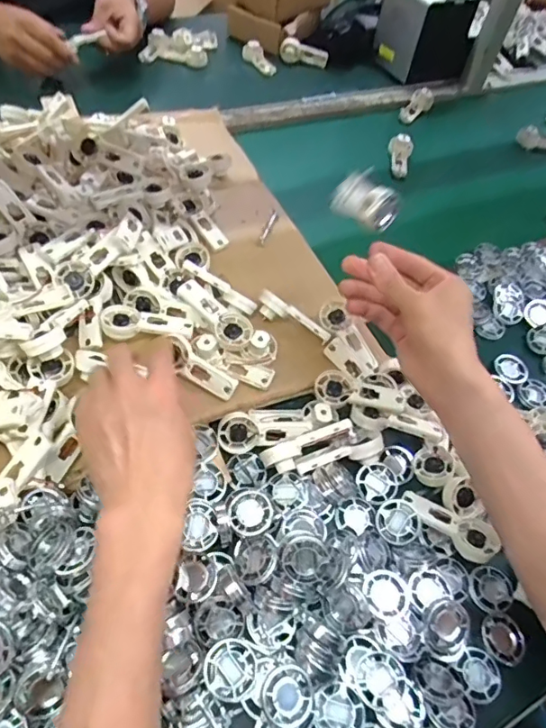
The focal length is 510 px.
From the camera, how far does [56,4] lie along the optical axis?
3.446 feet

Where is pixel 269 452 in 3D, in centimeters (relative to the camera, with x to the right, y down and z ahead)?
(-0.3, 8.6, 49.4)

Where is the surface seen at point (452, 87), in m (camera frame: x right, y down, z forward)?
(0.352, -0.542, 0.999)

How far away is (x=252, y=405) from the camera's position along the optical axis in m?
0.540

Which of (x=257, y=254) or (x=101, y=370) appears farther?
(x=257, y=254)

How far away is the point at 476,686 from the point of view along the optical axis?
1.371ft

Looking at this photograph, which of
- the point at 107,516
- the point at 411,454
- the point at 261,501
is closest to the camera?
the point at 107,516

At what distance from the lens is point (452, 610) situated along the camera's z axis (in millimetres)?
438

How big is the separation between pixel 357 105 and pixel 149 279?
615 mm

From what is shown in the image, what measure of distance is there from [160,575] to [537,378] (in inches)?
19.49

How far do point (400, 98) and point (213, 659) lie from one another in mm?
969

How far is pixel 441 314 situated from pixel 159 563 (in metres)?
0.290

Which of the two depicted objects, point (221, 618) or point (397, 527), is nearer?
point (221, 618)

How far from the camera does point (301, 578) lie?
42.8 centimetres

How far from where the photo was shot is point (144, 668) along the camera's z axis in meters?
0.315

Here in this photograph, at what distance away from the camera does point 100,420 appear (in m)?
0.380

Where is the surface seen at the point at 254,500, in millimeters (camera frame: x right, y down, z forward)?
(-16, 121, 453)

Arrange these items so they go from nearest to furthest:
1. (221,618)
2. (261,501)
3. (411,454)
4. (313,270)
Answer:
1. (221,618)
2. (261,501)
3. (411,454)
4. (313,270)

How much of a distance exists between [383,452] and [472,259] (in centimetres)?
35.2

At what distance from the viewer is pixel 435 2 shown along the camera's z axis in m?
0.874

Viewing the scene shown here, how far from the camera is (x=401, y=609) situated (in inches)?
17.00

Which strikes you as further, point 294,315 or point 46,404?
point 294,315

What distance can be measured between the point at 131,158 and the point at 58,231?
12.7 centimetres
